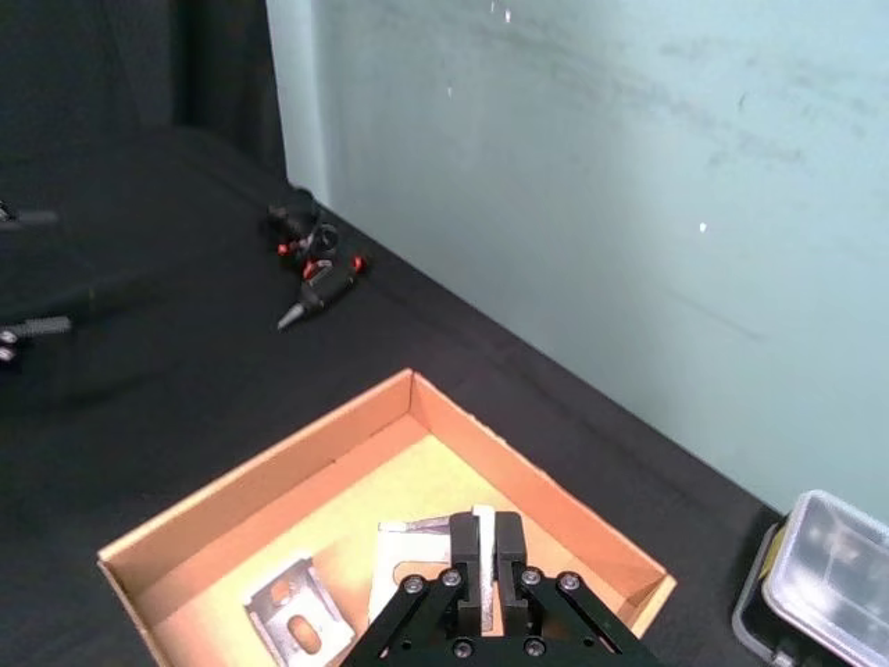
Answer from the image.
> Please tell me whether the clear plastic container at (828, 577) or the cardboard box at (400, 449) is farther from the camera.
cardboard box
